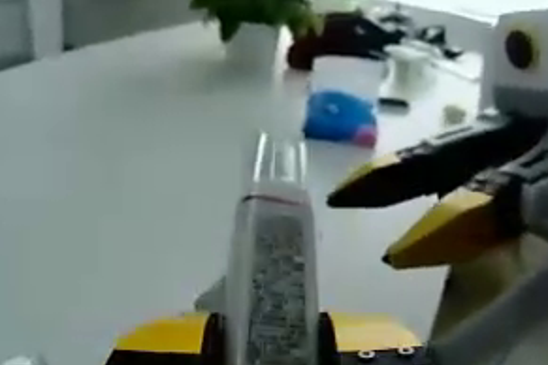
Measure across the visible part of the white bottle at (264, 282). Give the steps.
Actual size ≈ 2.8 cm
Edge pixels: (225, 281), (317, 284)
Size in pixels = √((317 − 225)² + (284 − 281)²) = 92 px
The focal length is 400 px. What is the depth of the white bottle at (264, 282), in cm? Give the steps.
Depth = focal length × actual size / size in pixels = 400 × 2.8 / 92 = 12.2 cm
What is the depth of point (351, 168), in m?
0.603
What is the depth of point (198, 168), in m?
0.579
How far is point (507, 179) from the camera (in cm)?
14.9
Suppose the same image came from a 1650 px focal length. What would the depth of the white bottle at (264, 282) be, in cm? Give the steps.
Depth = focal length × actual size / size in pixels = 1650 × 2.8 / 92 = 50.2 cm
